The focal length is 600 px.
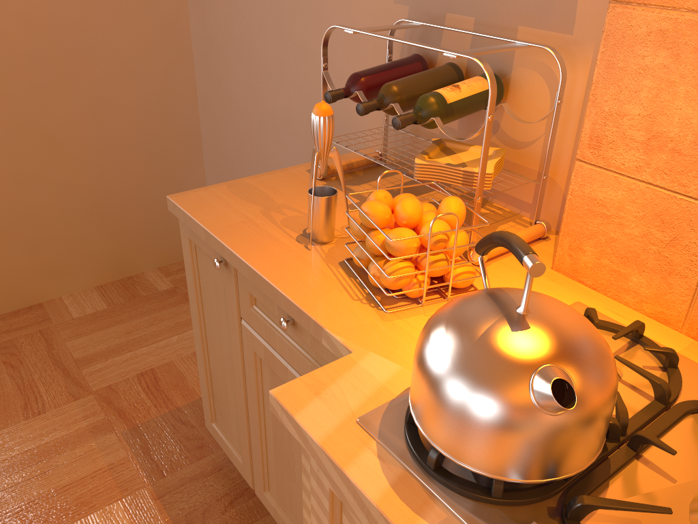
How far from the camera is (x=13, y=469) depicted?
181cm

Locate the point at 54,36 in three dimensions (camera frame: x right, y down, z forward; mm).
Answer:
(-1081, -826, 2216)

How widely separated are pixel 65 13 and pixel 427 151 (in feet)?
5.48

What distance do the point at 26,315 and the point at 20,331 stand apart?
0.37 ft

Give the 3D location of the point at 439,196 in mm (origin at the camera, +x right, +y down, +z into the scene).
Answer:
(219, -157, 1462)

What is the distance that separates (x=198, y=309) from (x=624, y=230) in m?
1.02

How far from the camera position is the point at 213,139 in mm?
2638

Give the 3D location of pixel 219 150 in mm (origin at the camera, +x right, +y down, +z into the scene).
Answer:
(-563, -483, 2620)

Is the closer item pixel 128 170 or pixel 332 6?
pixel 332 6

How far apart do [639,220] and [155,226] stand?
2.24 metres

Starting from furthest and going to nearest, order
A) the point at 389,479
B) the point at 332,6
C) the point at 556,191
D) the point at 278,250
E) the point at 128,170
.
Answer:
the point at 128,170 → the point at 332,6 → the point at 556,191 → the point at 278,250 → the point at 389,479

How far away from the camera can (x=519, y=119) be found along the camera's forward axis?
1245 mm

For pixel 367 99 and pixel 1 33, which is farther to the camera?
pixel 1 33

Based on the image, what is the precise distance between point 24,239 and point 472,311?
89.4 inches

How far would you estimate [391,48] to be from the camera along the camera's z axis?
4.90ft

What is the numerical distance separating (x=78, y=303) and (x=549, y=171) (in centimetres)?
209

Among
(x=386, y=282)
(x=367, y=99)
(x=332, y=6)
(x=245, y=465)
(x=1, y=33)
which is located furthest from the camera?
(x=1, y=33)

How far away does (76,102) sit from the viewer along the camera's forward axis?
2351mm

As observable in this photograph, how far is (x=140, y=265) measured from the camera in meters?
2.81

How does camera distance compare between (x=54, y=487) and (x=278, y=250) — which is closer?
(x=278, y=250)

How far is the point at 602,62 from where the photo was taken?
972 mm

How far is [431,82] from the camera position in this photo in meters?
1.32

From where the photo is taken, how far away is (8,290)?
249 cm
